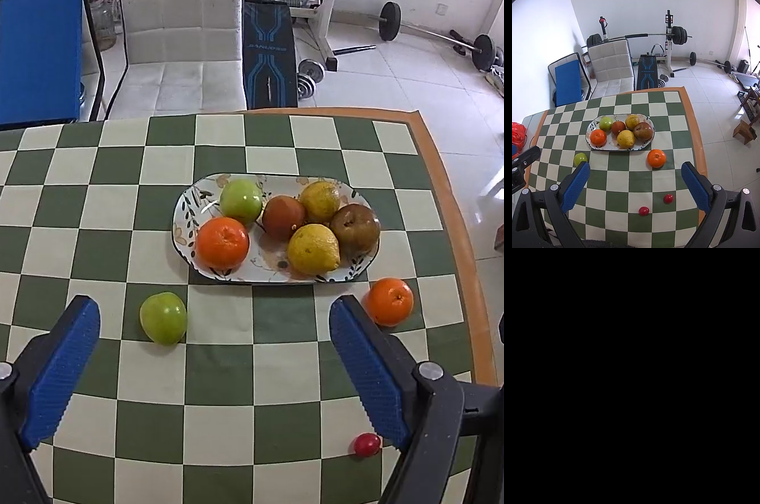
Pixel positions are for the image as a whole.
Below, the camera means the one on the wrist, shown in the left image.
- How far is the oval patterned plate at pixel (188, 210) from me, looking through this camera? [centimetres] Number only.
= 46.2
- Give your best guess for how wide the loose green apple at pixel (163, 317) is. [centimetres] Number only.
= 5.4
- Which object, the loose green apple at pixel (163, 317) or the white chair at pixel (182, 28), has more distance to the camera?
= white chair
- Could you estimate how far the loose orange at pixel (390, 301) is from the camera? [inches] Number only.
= 14.4
